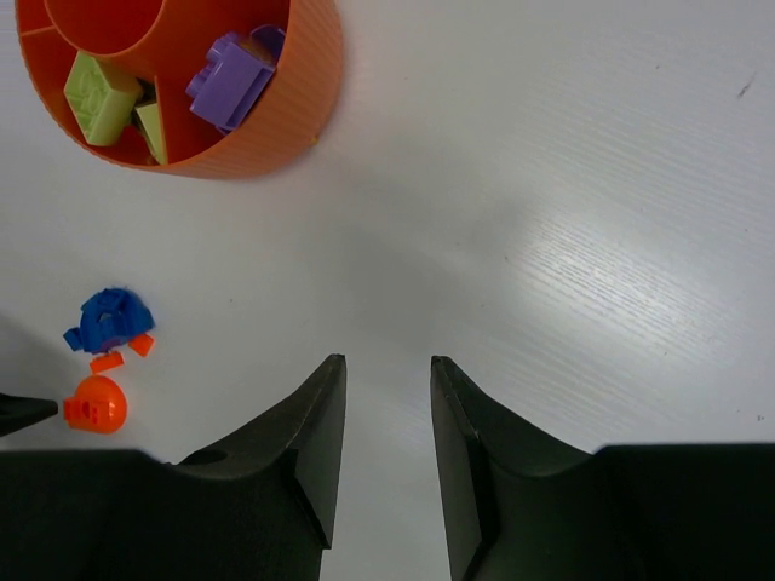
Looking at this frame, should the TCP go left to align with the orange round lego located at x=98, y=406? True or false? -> True
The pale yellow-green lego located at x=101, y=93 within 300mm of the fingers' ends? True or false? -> True
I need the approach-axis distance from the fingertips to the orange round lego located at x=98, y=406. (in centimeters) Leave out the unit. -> 8.9
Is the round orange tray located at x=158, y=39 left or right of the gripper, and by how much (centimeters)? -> left by 9.6
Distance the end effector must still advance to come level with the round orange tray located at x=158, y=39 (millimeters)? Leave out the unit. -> 131
